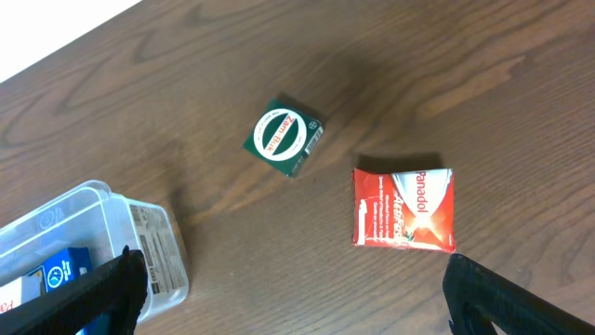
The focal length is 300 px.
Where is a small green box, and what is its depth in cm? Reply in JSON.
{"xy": [282, 140], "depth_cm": 30.7}
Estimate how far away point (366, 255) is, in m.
0.288
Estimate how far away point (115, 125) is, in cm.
39.6
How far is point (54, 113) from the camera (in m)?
0.427
